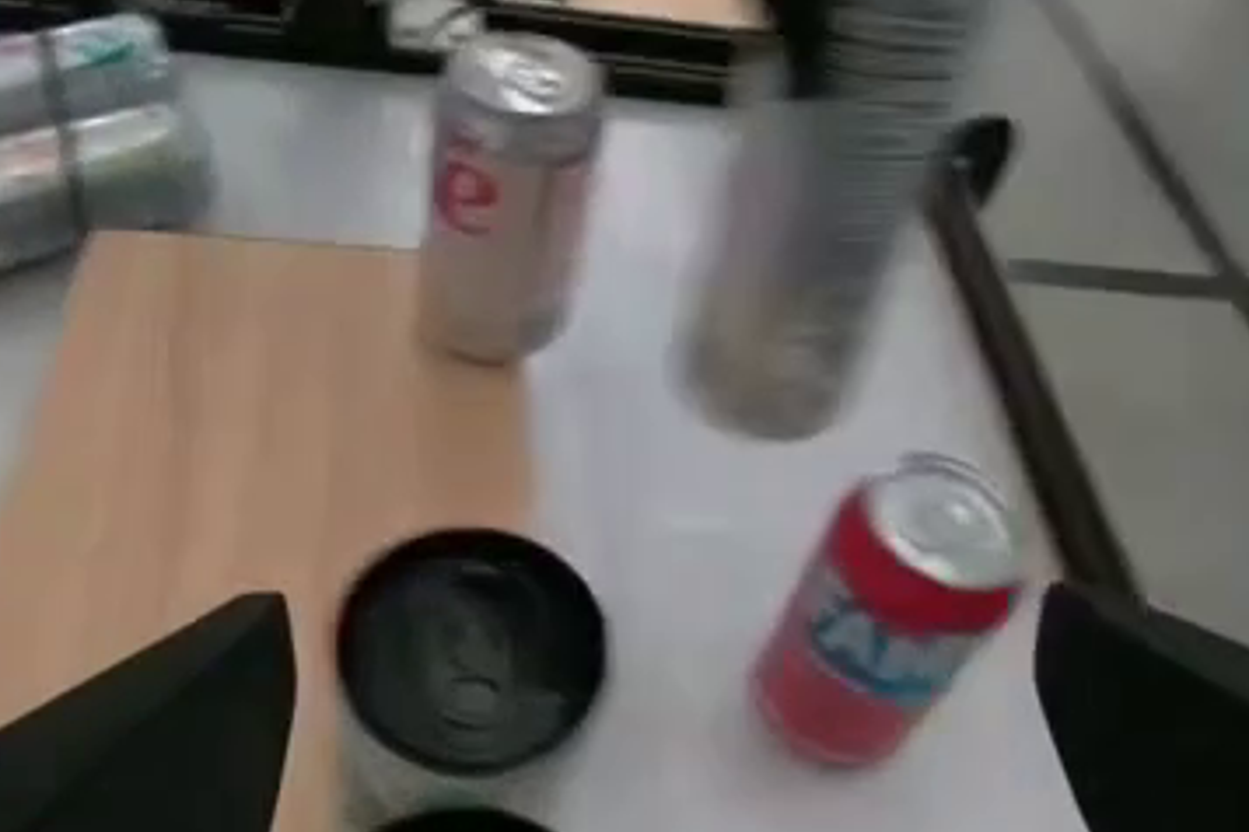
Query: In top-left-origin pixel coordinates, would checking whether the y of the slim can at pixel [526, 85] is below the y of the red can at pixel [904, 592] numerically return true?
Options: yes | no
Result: yes
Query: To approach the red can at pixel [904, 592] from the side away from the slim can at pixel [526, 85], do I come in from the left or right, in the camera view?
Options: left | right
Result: right
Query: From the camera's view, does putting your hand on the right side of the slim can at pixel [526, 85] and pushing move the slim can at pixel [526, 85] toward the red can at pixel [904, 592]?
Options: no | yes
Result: no
